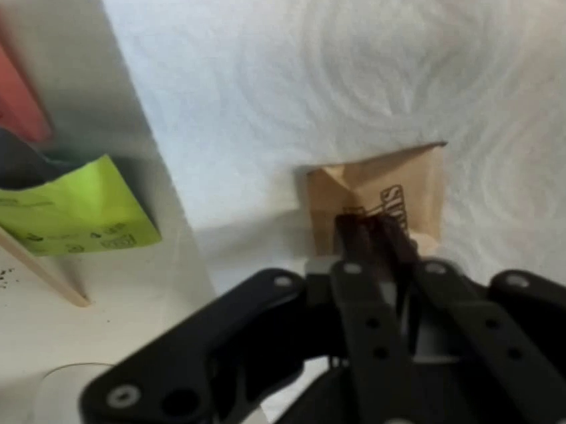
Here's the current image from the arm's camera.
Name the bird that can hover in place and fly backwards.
The hummingbird
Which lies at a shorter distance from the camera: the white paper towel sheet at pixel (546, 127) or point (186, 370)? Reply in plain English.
Out of the white paper towel sheet at pixel (546, 127) and point (186, 370), closest to the camera is point (186, 370).
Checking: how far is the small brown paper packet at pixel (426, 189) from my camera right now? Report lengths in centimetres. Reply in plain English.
The distance between the lens and the small brown paper packet at pixel (426, 189) is 16.1 cm.
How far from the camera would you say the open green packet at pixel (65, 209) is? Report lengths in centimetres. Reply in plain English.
In camera coordinates, the open green packet at pixel (65, 209) has a depth of 15.0 cm.
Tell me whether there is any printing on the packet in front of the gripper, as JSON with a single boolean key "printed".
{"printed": true}
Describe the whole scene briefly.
A black gripper reaches over a small brown paper packet with dark printing, which lies on a white, embossed paper sheet. To the left, on a pale surface, are a bright green packet, a thin wooden stick and part of a reddish object. Some small dark specks are scattered near the left edge.
